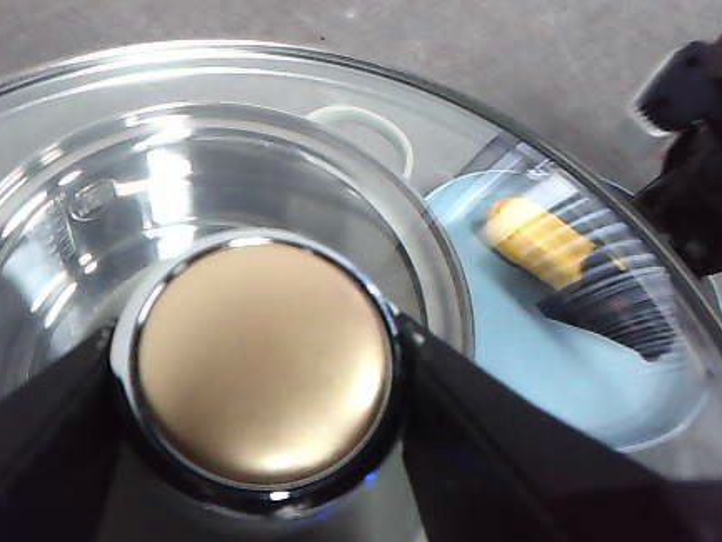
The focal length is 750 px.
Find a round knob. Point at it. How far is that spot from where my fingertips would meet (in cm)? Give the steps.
Where the fingertips would meet: pixel (258, 340), depth ≈ 13.3 cm
Round knob: pixel (264, 354), depth ≈ 10.4 cm
Ahead = object depth - fingertip depth = 10.4 - 13.3 = -2.9 cm
Right of the fingertips ≈ 0.1 cm
Down from the fingertips ≈ -0.4 cm
Distance = √(ahead² + right² + down²) = √((-2.9)² + 0.1² + (-0.4)²) = 2.9 cm
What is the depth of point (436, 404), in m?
0.100
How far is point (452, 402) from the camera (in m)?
0.097
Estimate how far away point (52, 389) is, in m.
0.102
